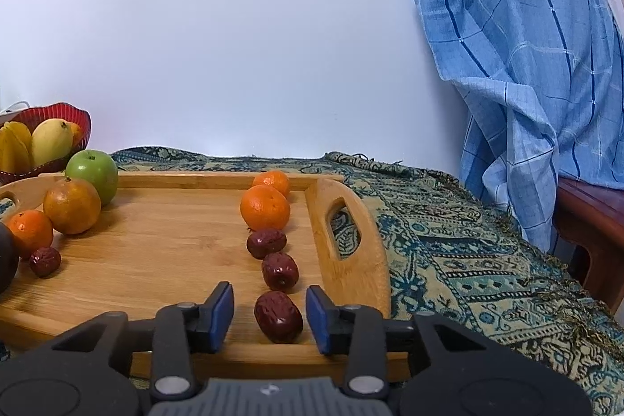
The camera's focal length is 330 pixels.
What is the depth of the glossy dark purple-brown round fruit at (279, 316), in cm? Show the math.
Physical size ≈ 2.1 cm
Edges: (261, 329), (296, 305)
Size in the image = √((296 − 261)² + (329 − 305)²) = 42 px
Distance = focal length × physical size ÷ size in the image = 330 × 2.1 ÷ 42 = 16.5 cm
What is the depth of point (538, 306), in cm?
18.9
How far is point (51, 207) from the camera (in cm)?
23.0
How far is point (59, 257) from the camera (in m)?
0.209
